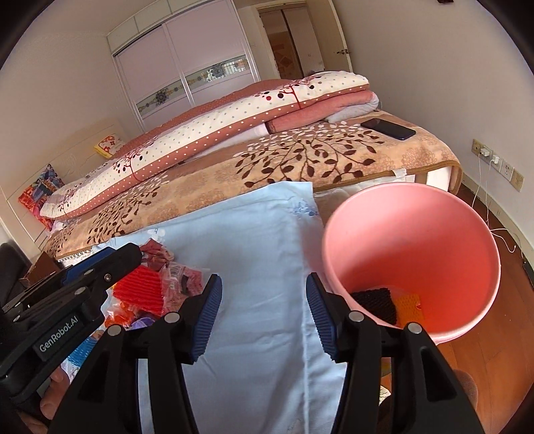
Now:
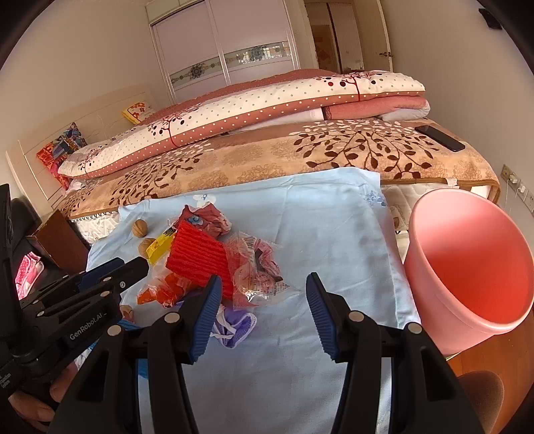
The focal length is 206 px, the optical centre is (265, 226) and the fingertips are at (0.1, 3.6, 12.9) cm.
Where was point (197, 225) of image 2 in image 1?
[144, 259]
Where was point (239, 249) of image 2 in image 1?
[166, 278]
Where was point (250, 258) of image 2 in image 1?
[170, 285]
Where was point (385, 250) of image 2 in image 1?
[300, 262]
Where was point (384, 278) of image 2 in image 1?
[296, 291]
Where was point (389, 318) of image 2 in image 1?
[297, 331]
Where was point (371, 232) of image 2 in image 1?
[289, 246]
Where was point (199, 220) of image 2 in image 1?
[145, 255]
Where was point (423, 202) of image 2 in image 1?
[348, 204]
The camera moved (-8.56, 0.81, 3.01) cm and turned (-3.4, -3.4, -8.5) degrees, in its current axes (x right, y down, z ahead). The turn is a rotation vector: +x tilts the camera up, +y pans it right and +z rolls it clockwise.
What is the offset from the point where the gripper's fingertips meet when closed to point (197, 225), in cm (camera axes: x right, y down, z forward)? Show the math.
Same point in image 1: (144, 259)
Lens distortion: too large to triangulate
Depth by eye ≈ 25.5 cm
Right of the camera ≈ -8.7 cm
Down from the camera ≈ -0.2 cm
From the fingertips = (right, down, depth) − fingertips = (-8.7, -0.2, 25.5) − (0.1, 3.6, 12.9) = (-8.8, -3.8, 12.6) cm
If I closed now, would that point be between the fingertips? no
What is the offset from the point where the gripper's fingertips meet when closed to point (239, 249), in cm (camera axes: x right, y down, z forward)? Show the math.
Same point in image 1: (166, 278)
Lens distortion: too large to triangulate
Depth by eye ≈ 20.3 cm
Right of the camera = (x − centre x) × depth / focal length = (239 − 265) × 20.3 / 206 = -2.6 cm
Down from the camera = (y − centre y) × depth / focal length = (249 − 226) × 20.3 / 206 = 2.3 cm
From the fingertips = (right, down, depth) − fingertips = (-2.6, 2.3, 20.3) − (0.1, 3.6, 12.9) = (-2.7, -1.3, 7.4) cm
If I closed now, would that point be between the fingertips? no
